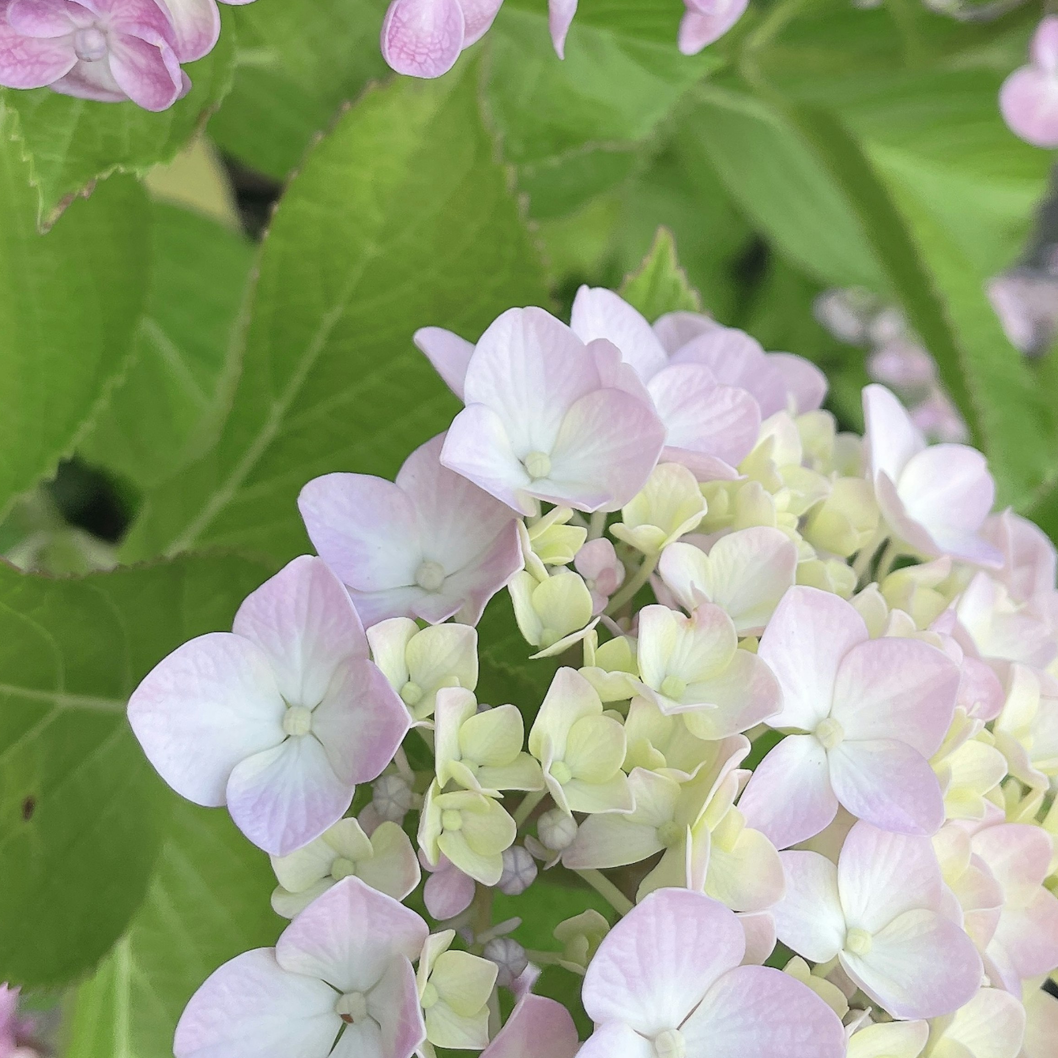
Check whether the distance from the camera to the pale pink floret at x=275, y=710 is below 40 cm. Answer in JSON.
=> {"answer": true}
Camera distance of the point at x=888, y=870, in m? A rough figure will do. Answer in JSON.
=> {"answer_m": 0.22}
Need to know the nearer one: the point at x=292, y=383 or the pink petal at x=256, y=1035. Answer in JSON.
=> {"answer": "pink petal at x=256, y=1035"}
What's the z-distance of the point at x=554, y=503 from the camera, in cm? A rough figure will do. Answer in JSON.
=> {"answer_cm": 24}
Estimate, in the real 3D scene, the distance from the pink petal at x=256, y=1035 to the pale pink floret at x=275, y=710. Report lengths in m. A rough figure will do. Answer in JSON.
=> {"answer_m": 0.03}
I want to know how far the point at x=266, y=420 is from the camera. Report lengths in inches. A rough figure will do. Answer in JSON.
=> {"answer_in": 12}
